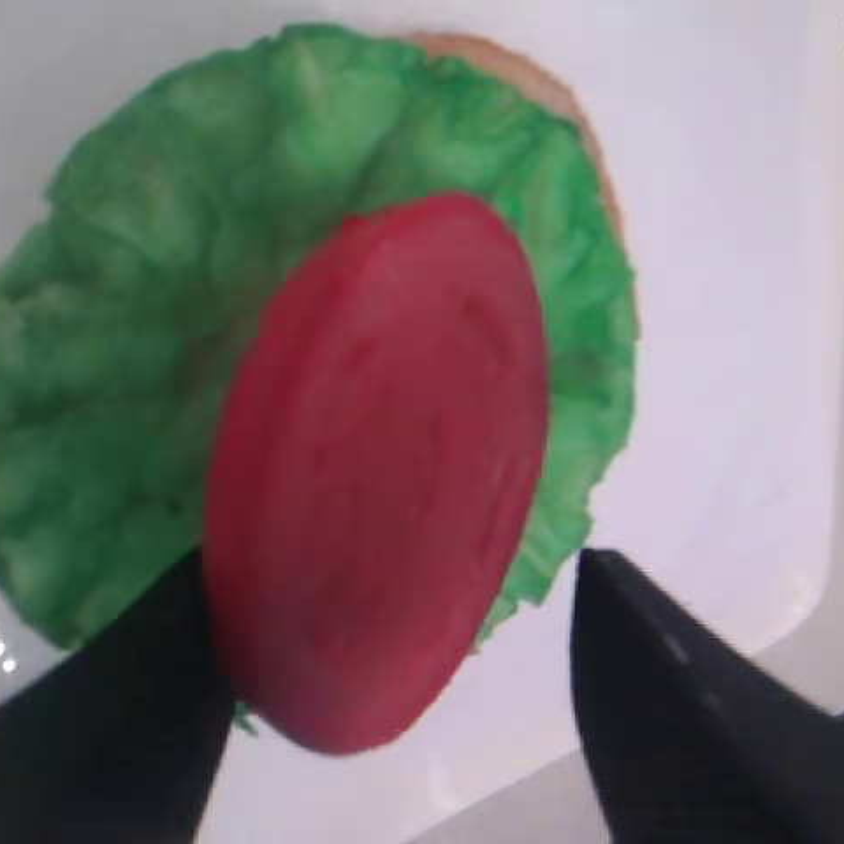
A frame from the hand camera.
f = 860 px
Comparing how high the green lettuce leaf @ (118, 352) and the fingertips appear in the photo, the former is higher.
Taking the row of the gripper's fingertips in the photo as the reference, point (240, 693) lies below it.
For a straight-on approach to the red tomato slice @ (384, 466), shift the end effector 0.3cm to the left and 1.9cm up.
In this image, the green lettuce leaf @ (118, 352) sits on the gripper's left.
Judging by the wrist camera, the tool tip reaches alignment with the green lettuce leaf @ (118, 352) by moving up.
